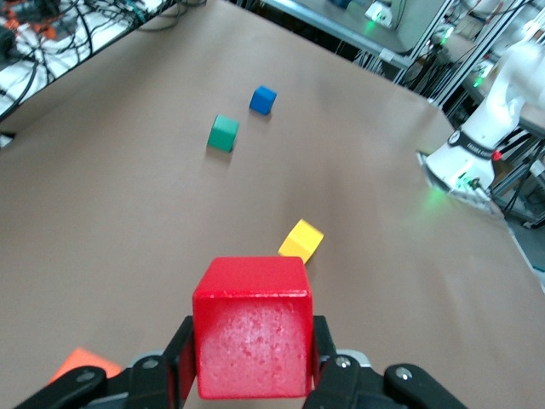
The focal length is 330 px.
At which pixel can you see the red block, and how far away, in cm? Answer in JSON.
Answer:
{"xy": [252, 325], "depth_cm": 13.5}

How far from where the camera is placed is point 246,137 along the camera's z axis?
30.37 inches

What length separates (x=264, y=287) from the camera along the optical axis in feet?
0.45

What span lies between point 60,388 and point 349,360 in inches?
3.66

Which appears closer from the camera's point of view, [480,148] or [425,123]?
[480,148]

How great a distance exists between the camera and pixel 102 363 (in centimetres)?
32.7

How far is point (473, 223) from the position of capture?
0.92 metres

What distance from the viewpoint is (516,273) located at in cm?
82.4

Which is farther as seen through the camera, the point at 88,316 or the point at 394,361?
the point at 394,361

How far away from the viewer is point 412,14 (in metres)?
2.32

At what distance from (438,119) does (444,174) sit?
0.56 m

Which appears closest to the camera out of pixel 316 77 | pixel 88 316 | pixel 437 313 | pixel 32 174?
pixel 88 316

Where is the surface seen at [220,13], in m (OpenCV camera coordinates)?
(-0.214, -0.770, 1.294)

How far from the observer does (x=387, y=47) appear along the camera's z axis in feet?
6.97

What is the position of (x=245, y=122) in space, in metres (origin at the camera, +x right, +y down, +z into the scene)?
(-0.073, -0.211, 0.814)

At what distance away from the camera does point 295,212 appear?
658mm

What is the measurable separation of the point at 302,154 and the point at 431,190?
0.42m

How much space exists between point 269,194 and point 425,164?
25.56 inches
